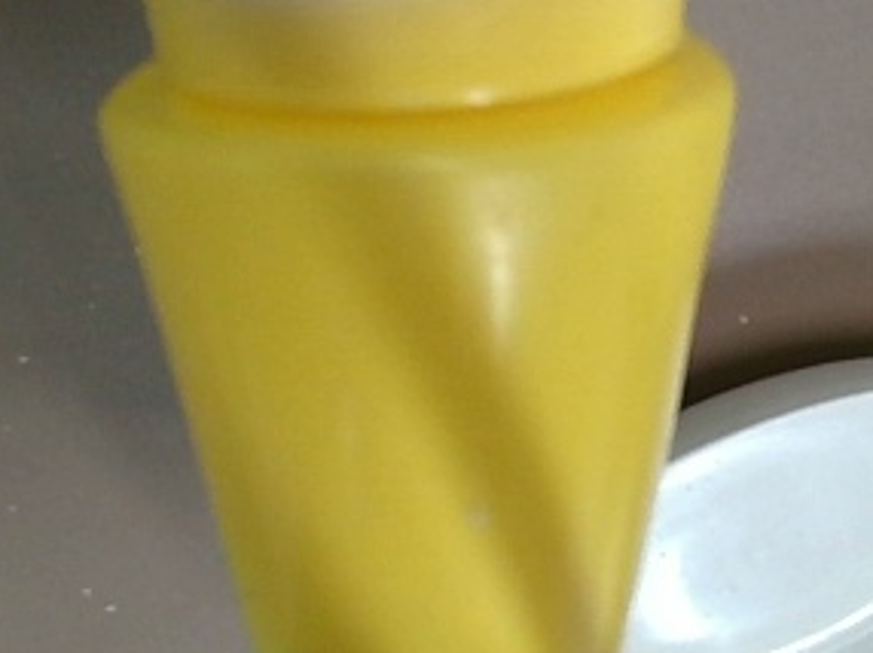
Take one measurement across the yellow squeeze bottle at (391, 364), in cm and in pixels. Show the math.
Physical span ≈ 4.0 cm
Edge pixels: (166, 334), (671, 403)
Span in the image = √((671 − 166)² + (403 − 334)²) = 510 px
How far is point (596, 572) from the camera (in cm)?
9.8
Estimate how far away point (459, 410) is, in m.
0.083
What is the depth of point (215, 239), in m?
0.077
